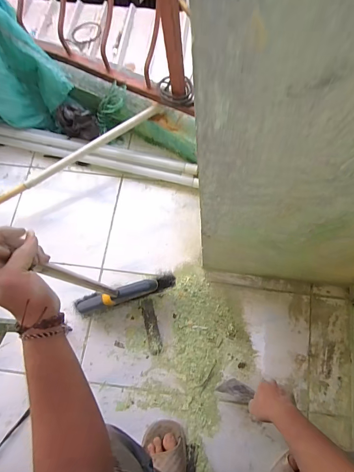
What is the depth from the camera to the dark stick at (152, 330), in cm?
78.6
